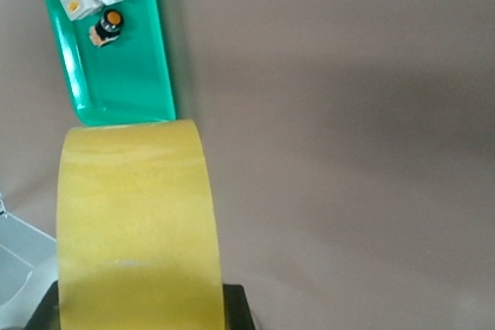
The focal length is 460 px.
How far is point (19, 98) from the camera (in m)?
1.089
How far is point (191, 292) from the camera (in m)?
0.134
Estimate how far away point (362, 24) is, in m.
0.496
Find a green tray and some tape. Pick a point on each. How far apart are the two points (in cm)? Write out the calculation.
Green tray: at (119, 81), depth ≈ 80.3 cm
Tape: at (143, 319), depth ≈ 13.3 cm
Gap across the image ≈ 18.5 cm
Depth gap = 80.3 - 13.3 = 67.0 cm
Straight-line distance = √(gap across the image² + depth gap²) = √(18.5² + 67.0²) = 69.5 cm
